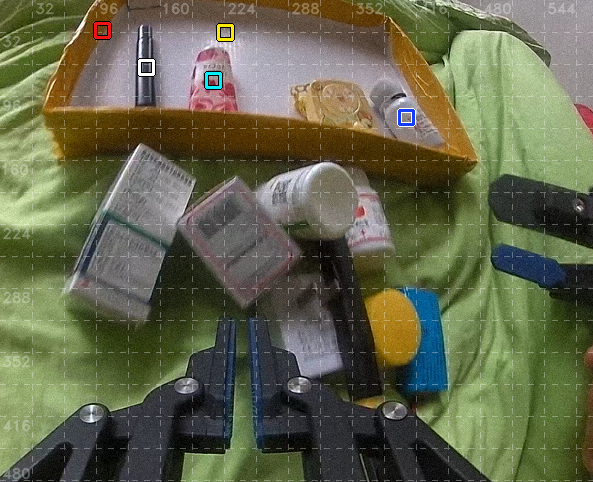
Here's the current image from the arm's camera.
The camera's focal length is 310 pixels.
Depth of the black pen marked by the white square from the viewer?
0.180 m.
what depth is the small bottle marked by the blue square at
0.226 m.
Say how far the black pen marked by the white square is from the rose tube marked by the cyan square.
0.053 m.
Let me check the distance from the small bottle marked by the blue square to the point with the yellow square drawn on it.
0.185 m.
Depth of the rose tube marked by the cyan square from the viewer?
0.189 m.
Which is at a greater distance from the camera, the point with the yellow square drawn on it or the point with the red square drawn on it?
The point with the yellow square drawn on it.
